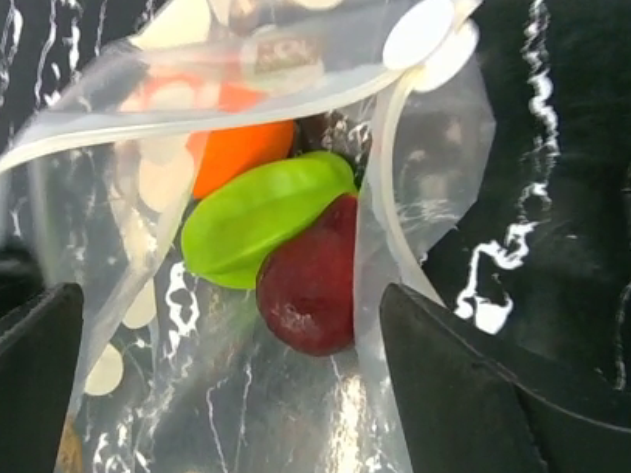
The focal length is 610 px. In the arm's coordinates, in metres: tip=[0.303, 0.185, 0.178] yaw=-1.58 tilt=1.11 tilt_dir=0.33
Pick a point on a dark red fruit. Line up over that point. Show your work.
Dark red fruit: pixel (304, 276)
Where the gripper would land: (429, 300)
Error right in the picture ≈ -0.028 m
Error up in the picture ≈ 0.010 m
Picture right, in the arm's axes = (cos(yaw), sin(yaw)) = (cos(-1.58), sin(-1.58)) = (-0.009, -1.000)
Picture up, in the arm's axes = (-sin(yaw), cos(yaw)) = (1.000, -0.009)
Move = error right × picture right + error up × picture up = -0.028 × (-0.009, -1.000) + 0.010 × (1.000, -0.009) = (0.010, 0.028) m
Target = tip + move = (0.303, 0.185) + (0.010, 0.028) = (0.313, 0.213) m
Length of the move = √(0.010² + 0.028²) = 0.030 m
Lined up before the move (within 0.02 m)? 0.030 ≥ 0.02, so no
